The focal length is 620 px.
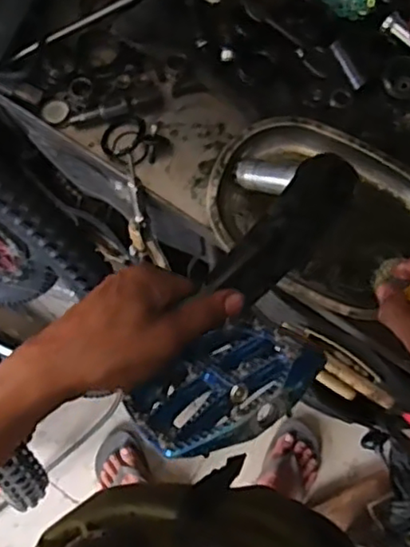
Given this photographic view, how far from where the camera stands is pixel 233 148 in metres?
0.578

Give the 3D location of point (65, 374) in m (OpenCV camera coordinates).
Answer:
(-0.080, 0.057, 0.364)

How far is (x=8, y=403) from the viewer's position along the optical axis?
354mm

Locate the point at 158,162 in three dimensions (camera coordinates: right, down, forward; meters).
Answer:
(-0.046, -0.110, 0.608)

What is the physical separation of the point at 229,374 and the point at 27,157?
2.149 feet

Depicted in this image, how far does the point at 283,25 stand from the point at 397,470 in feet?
2.326

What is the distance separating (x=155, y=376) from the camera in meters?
0.393

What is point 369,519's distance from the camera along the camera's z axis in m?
1.270

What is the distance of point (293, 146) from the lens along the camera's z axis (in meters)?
0.591

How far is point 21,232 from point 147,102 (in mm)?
336

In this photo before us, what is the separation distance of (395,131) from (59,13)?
1.194ft

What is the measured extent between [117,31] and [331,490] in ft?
3.509

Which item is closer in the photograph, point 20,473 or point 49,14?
point 49,14

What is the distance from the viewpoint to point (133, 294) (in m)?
0.388

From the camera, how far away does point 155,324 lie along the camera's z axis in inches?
15.02

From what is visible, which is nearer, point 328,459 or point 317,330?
point 317,330

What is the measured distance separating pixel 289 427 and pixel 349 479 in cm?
16.2

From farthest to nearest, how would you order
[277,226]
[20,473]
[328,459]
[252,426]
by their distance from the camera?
[328,459] → [20,473] → [277,226] → [252,426]

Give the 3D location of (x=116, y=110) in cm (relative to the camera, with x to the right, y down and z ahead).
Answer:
(-8.8, -16.1, 60.6)

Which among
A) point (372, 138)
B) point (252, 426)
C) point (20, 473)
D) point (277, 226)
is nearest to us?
point (252, 426)

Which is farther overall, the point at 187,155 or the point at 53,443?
the point at 53,443

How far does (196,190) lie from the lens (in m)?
0.601

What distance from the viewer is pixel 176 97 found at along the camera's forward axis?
62.6cm
